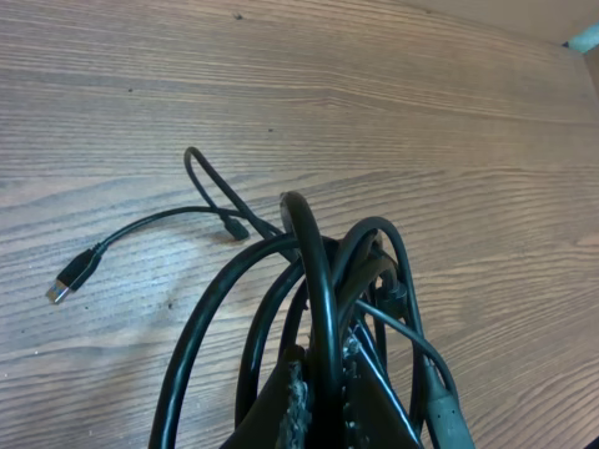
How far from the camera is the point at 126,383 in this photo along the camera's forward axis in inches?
11.76

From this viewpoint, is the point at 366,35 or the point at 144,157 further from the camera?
the point at 366,35

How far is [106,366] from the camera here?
0.297m

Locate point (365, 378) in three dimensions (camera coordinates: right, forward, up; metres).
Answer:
(0.012, 0.074, -0.029)

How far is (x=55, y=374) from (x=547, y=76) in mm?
820

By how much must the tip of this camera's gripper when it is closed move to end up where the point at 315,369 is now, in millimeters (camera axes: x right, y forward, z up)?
(-3, -13, 4)

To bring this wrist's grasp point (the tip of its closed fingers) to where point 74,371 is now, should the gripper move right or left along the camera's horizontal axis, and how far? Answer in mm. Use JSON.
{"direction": "left", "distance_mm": 160}

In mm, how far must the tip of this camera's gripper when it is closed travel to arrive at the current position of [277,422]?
35

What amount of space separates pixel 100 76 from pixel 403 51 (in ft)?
1.227

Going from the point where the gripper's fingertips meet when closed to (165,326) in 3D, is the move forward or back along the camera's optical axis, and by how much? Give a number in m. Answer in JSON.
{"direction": "forward", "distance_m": 0.225}

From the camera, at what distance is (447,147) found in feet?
1.706

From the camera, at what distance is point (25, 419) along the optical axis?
0.888 feet

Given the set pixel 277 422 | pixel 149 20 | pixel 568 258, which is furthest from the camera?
pixel 568 258

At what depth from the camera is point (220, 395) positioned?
32.2 centimetres

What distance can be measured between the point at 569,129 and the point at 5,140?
2.579 feet

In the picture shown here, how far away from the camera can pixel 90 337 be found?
11.72 inches

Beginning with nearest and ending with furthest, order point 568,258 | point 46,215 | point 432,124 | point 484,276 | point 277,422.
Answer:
point 277,422 → point 46,215 → point 484,276 → point 432,124 → point 568,258

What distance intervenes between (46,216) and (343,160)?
0.275 meters

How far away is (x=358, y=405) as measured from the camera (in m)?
0.065

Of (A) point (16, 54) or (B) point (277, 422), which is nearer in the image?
(B) point (277, 422)

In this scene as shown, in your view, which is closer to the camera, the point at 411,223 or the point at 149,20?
the point at 149,20

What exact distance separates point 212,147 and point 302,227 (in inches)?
12.00

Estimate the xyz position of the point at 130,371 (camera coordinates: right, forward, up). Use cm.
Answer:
(-12.2, 30.2, -10.6)

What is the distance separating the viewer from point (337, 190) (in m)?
0.426

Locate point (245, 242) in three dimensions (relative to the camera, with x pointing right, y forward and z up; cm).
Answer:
(-4.7, 36.5, -1.6)

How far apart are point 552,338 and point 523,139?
30.0 centimetres

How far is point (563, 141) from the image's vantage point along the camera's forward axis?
65.5cm
